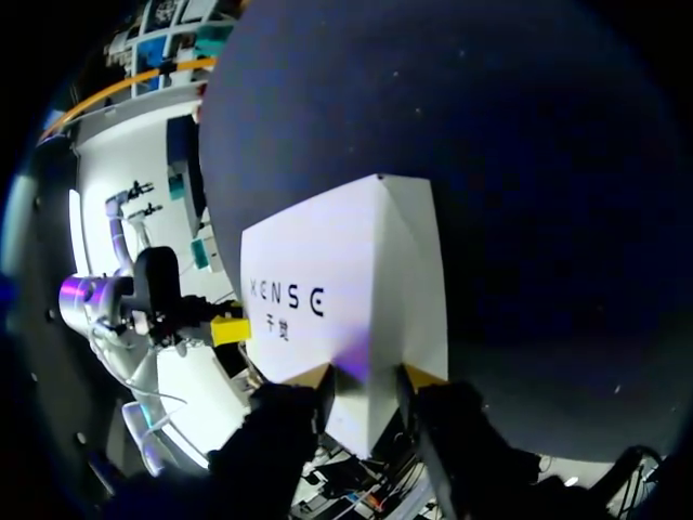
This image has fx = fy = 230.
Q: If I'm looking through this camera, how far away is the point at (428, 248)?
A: Approx. 11.0 cm.
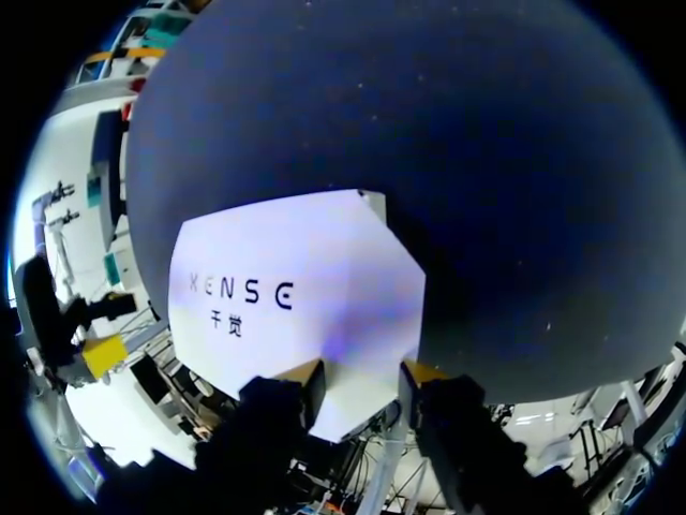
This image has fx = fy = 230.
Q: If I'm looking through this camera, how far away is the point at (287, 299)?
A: Approx. 11.5 cm.
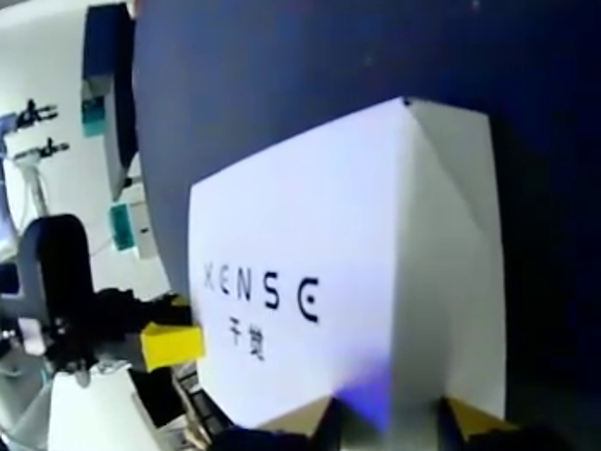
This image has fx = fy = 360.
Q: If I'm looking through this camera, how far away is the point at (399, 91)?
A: Approx. 13.5 cm.
